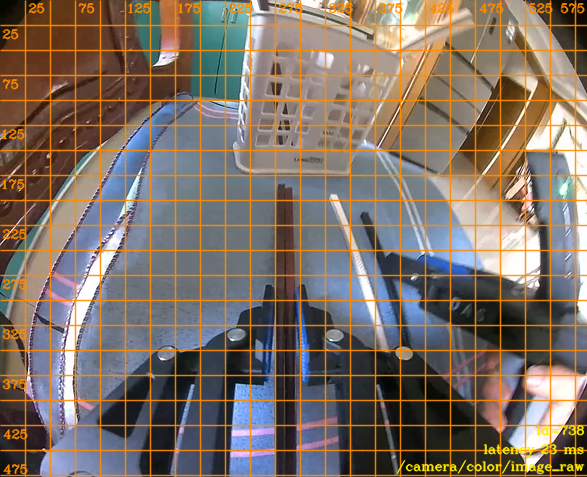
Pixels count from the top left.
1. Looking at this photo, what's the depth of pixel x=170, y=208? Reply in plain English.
From the look of it, pixel x=170, y=208 is 6.3 in from the camera.
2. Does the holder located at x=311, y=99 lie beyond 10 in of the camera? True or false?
False.
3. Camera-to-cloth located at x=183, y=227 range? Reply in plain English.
The depth at the cloth located at x=183, y=227 is 6.1 in.
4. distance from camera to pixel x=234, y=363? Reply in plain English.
From where the picture was taken, pixel x=234, y=363 is about 2.6 in away.
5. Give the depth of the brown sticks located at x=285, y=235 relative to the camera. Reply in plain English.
Relative to the camera, the brown sticks located at x=285, y=235 sit at a depth of 6.6 in.
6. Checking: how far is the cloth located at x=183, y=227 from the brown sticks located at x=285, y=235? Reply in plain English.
Straight-line distance, the cloth located at x=183, y=227 to the brown sticks located at x=285, y=235: 3.0 in.
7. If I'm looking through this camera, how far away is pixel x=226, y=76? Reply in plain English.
Looking through the camera, pixel x=226, y=76 is about 44.0 in away.
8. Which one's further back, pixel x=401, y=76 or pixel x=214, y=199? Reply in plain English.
Between pixel x=401, y=76 and pixel x=214, y=199, the one lying at greater depth is pixel x=401, y=76.
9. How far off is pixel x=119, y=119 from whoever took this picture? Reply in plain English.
The camera's distance to pixel x=119, y=119 comes out to 4.8 in.
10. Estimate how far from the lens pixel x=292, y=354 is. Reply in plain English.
From the lens, pixel x=292, y=354 is about 4.2 in away.
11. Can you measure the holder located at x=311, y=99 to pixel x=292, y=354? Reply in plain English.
The distance from the holder located at x=311, y=99 to pixel x=292, y=354 is 7.5 in.
